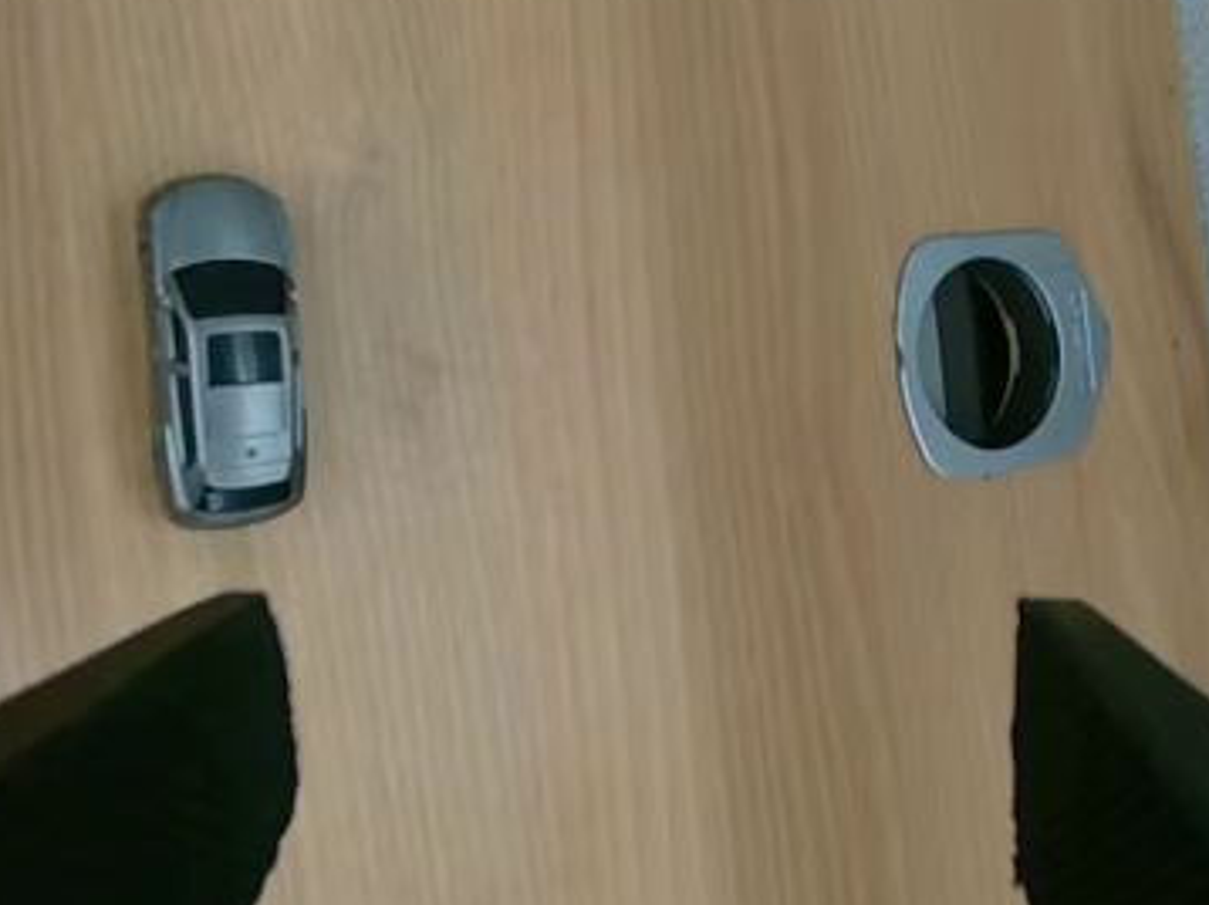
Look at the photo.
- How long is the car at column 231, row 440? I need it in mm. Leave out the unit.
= 68
